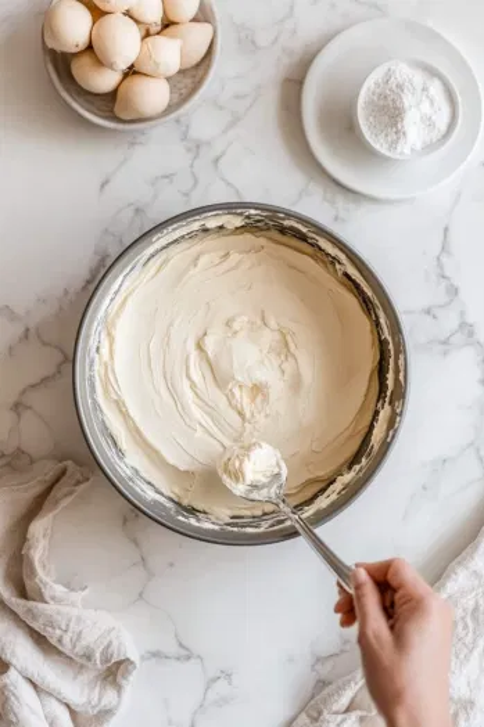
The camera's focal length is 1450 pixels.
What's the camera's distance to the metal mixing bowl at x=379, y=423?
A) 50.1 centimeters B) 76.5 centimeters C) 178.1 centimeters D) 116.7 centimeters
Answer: D
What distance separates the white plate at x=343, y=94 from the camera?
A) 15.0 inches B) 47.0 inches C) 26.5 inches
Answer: B
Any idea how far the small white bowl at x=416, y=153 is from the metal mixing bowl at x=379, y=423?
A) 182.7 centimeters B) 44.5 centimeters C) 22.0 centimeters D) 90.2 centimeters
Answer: C
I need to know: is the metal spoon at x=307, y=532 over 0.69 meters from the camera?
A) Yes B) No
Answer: A
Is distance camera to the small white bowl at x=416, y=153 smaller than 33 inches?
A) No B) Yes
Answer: A
